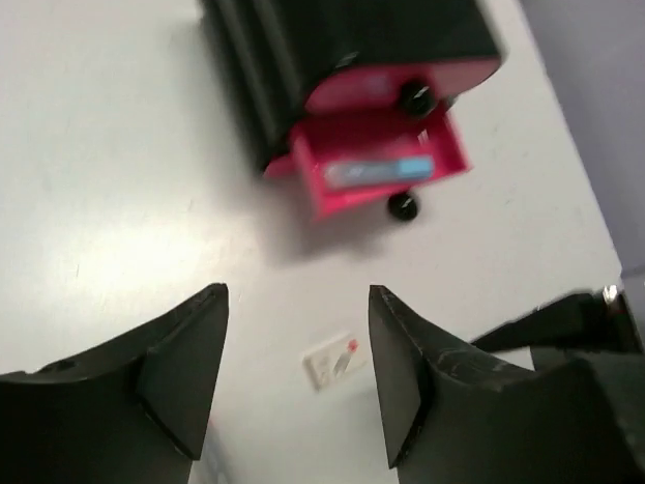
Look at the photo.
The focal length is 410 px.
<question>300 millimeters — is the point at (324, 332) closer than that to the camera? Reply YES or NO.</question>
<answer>NO</answer>
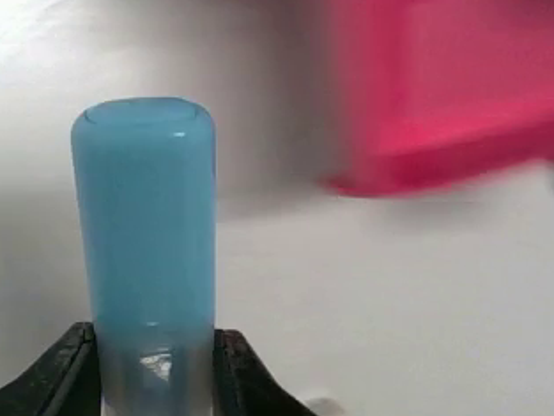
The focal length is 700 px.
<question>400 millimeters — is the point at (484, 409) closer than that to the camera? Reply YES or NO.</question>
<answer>YES</answer>
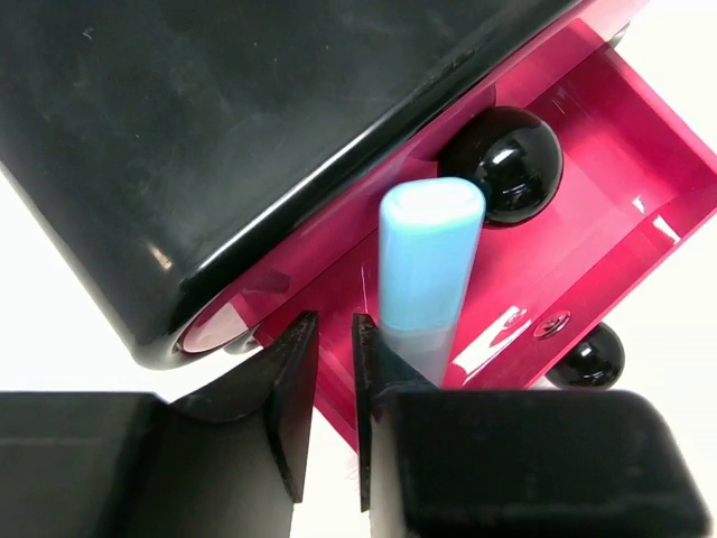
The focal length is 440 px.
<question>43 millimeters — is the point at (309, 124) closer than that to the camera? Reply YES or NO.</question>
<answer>NO</answer>
